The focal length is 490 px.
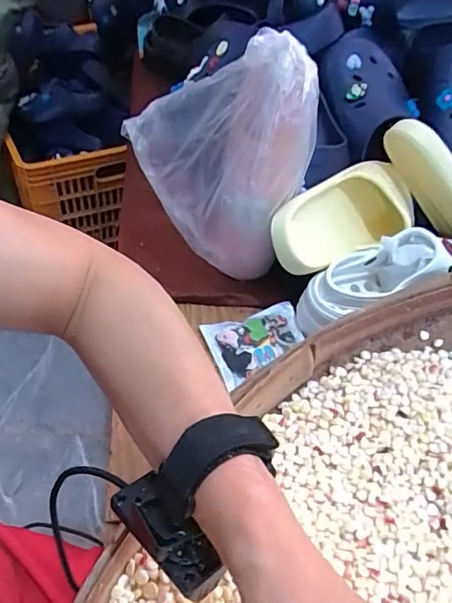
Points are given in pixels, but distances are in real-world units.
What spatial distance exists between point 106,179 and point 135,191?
0.072 meters

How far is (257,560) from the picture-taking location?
18.1 cm

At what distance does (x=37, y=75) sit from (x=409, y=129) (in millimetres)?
1347

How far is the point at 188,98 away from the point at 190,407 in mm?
367

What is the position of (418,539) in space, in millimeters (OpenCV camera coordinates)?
(157, 197, 393)

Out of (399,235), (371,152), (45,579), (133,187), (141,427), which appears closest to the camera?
(141,427)

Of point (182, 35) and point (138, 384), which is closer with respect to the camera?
point (138, 384)

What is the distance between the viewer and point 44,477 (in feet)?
3.464

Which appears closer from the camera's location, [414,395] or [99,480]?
[414,395]

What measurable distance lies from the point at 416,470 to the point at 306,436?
0.327ft

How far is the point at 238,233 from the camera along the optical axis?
0.574m

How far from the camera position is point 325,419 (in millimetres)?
454

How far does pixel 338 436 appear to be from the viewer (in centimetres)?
44.5

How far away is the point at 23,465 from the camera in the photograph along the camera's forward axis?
3.486 ft

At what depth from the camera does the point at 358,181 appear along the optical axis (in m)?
0.613

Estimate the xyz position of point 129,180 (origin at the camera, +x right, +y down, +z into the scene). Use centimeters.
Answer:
(-23.4, -27.8, 119.5)

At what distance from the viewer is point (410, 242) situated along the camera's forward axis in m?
0.572

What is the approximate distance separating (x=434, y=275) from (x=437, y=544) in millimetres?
264

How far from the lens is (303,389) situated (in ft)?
1.570

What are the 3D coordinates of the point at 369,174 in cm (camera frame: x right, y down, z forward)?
(16.5, -14.3, 61.3)

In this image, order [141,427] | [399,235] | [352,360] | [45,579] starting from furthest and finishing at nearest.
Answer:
[399,235] > [352,360] > [45,579] > [141,427]

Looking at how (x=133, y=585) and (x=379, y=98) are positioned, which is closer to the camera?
(x=133, y=585)

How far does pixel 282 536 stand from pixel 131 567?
0.199 m
